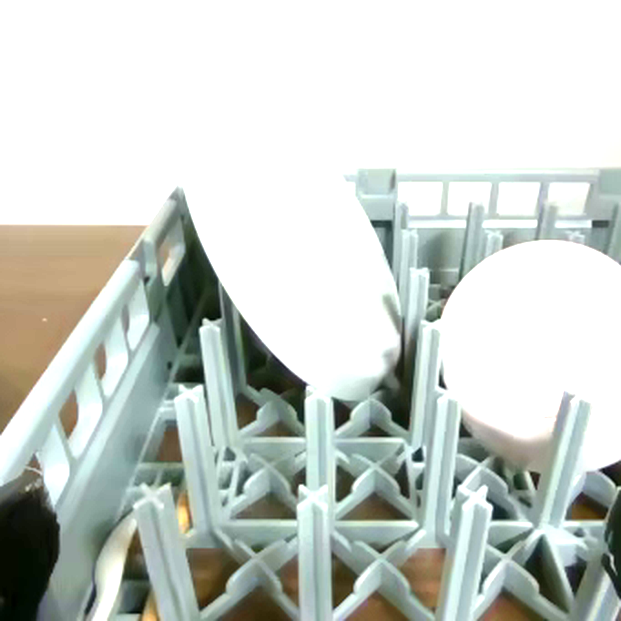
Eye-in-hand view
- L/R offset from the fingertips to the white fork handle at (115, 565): left: 0.095 metres
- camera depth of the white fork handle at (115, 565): 0.254 metres
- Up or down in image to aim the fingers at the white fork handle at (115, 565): down
